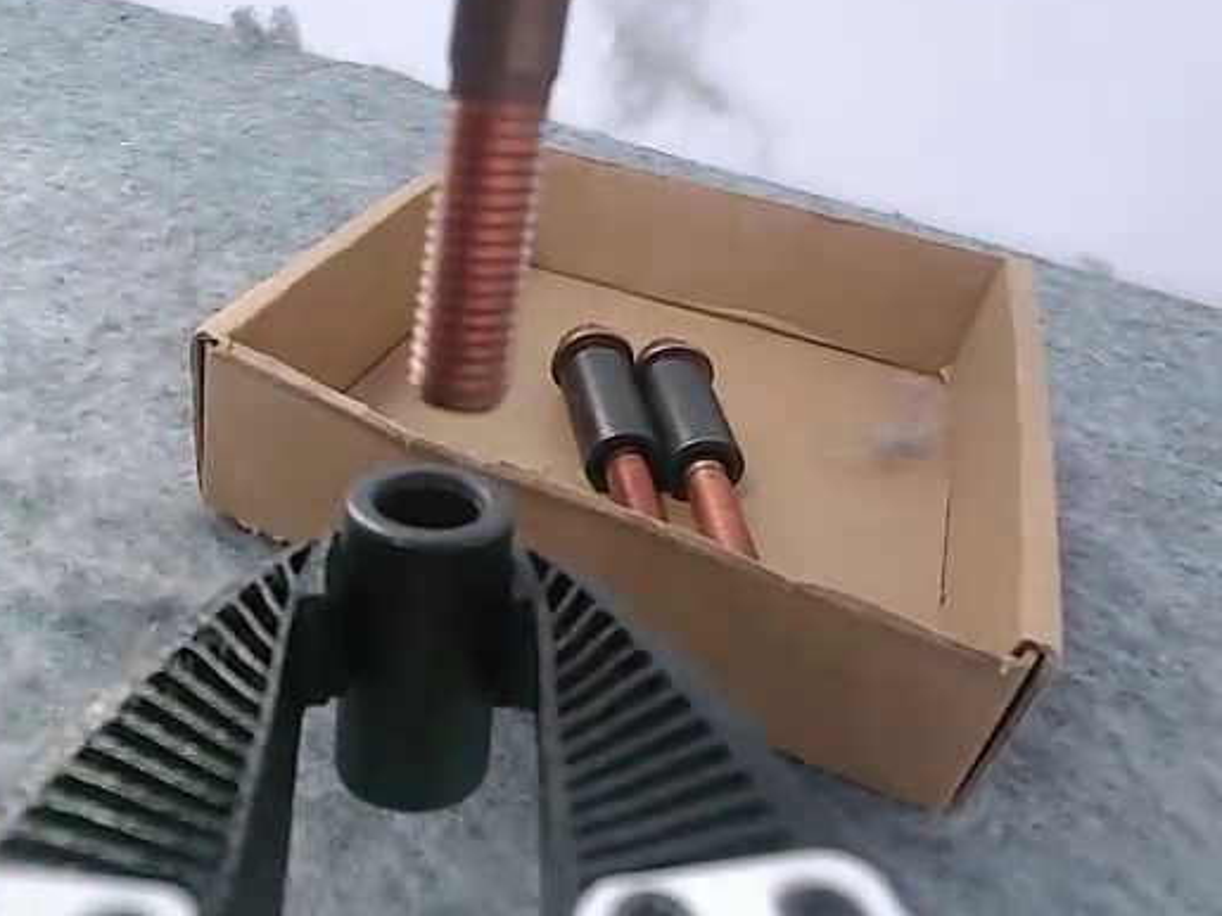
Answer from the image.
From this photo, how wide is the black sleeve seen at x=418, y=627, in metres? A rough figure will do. Somewhere near 0.02 metres.
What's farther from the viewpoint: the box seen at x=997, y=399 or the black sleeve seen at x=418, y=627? The farther one is the box.
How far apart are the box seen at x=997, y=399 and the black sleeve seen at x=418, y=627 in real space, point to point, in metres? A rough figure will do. Close to 0.17 metres.
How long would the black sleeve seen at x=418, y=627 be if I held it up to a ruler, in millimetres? Somewhere around 39 millimetres.
